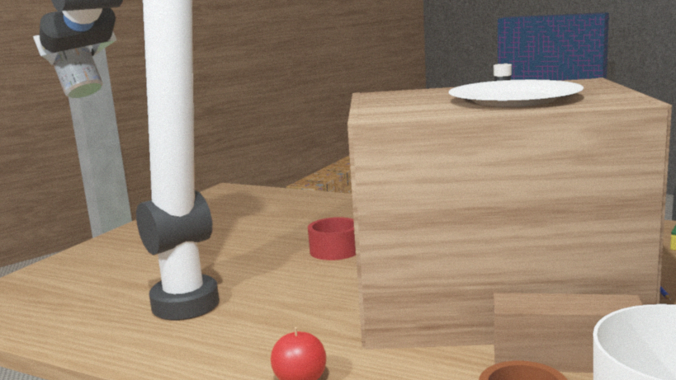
Question: is the camera less than 0.5 m away from the block @ 552,327
True or false?
Answer: false

Question: What's the distance to the plate @ 516,92 from the camera position? Use a full sentence.
Answer: Looking through the camera, the plate @ 516,92 is about 0.96 m away.

Question: Which one is less deep in the scene, the surface at 673,248 or the surface at 540,270? Use a full sentence.
Answer: Checking the surface at 673,248 against the surface at 540,270, the one with less depth is the surface at 540,270.

Question: If I'm looking through this camera, how far away is the surface at 501,361? Use a full sentence.
Answer: Seen from the camera, the surface at 501,361 lies at a depth of 0.85 m.

Question: camera to the surface at 664,268 distance pls
Use a full sentence.
Answer: The range from the camera to the surface at 664,268 is 1.10 m.

Question: Tell me the distance from the viewpoint to the surface at 517,270. Use a full sentence.
Answer: From the lens, the surface at 517,270 is about 0.88 m away.

Question: Quick one: depth of the surface at 668,302? Use a full sentence.
Answer: Measured from the camera, the surface at 668,302 is 0.99 m away.

Question: does the surface at 178,35 exceed 1.2 m in distance from the camera
True or false?
Answer: false

